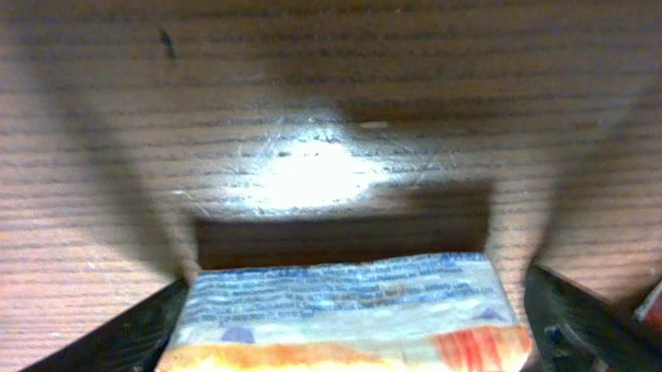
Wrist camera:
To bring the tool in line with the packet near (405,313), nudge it right.
